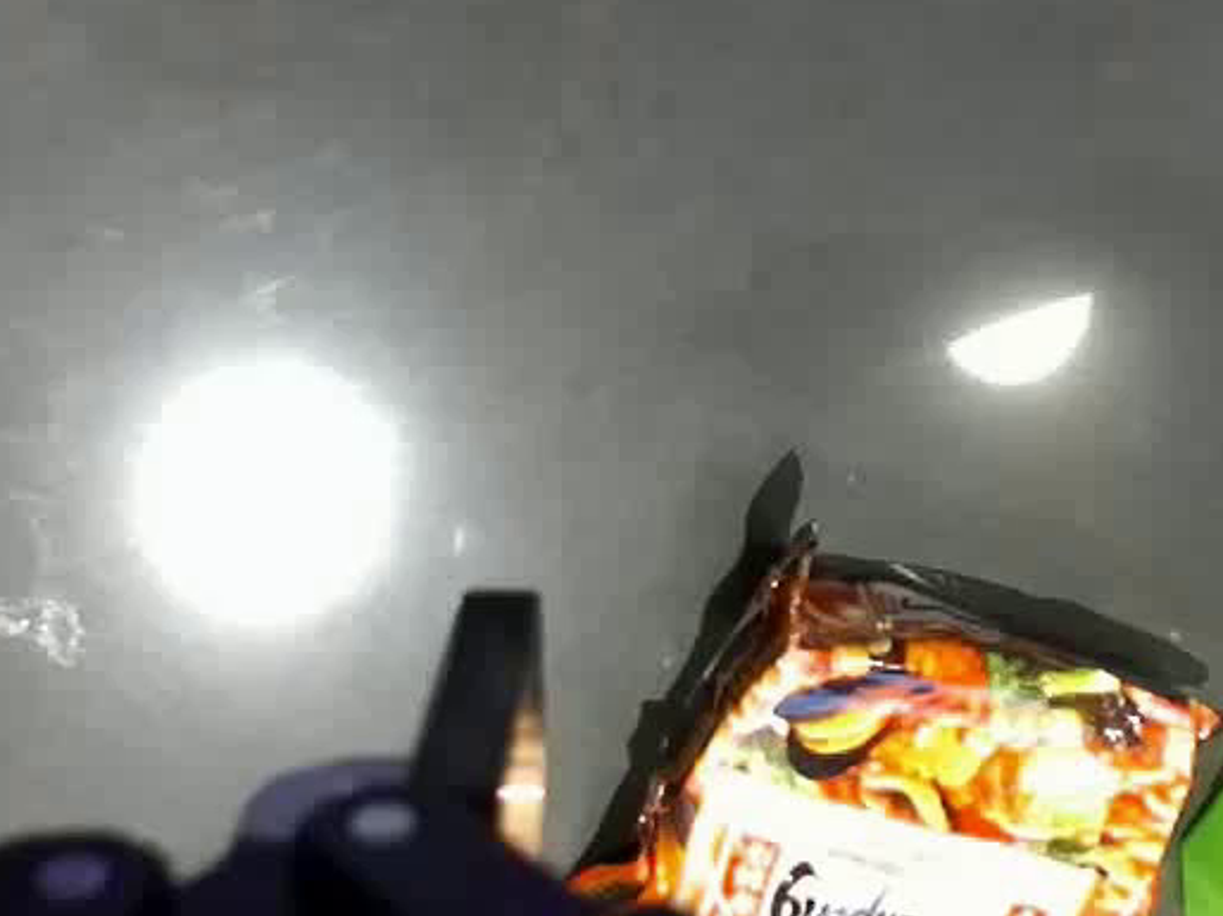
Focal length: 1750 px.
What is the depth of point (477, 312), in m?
0.47
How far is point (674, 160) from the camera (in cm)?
47.0
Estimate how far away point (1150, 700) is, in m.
0.51
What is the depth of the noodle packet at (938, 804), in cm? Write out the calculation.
Actual size ≈ 15.8 cm
Endpoints: (683, 680), (1151, 908)
Apparent size = sqrt((1151 - 683)^2 + (908 - 680)^2) = 521 px
Distance from the camera = focal length * actual size / apparent size = 1750 * 15.8 / 521 = 53.1 cm
